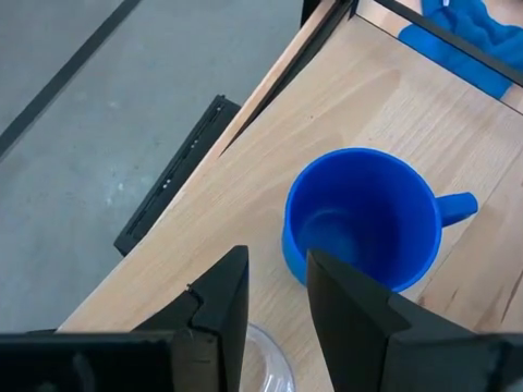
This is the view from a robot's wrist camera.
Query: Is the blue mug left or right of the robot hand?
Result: right
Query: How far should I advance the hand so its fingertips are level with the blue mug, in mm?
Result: approximately 149 mm
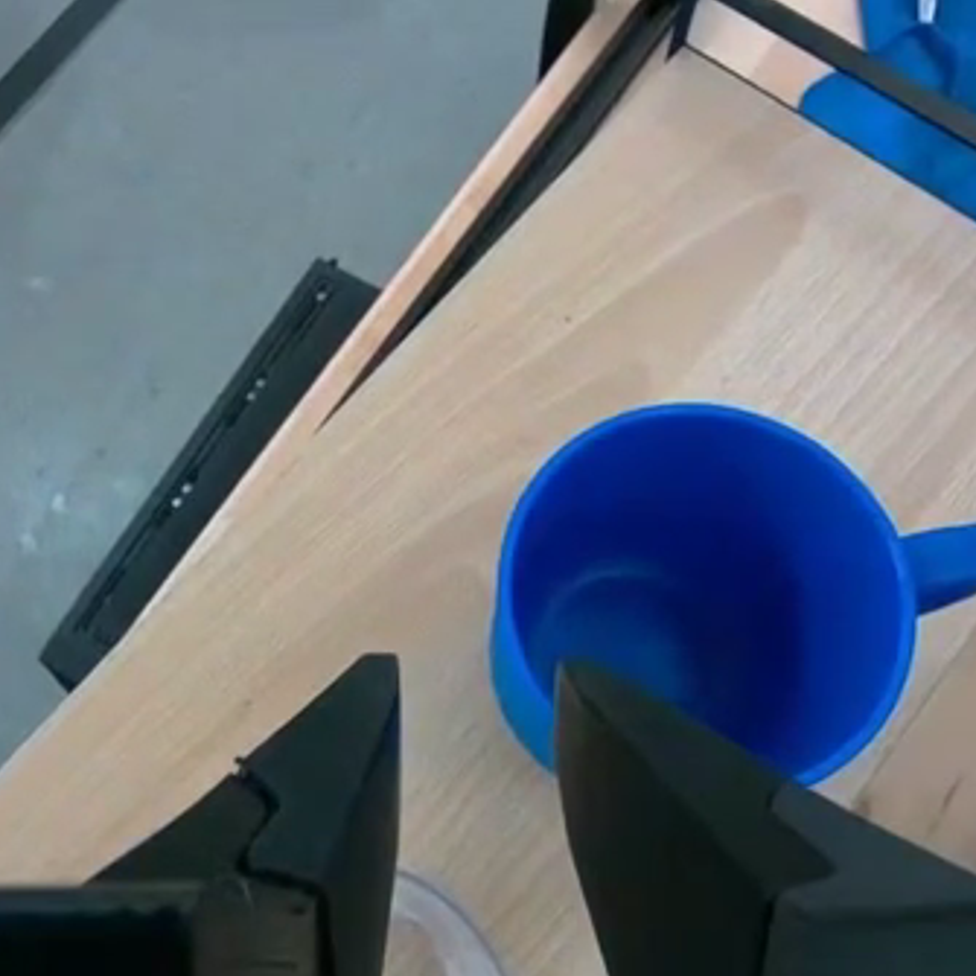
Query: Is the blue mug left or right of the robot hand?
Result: right
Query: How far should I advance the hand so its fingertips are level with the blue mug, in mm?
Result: approximately 148 mm
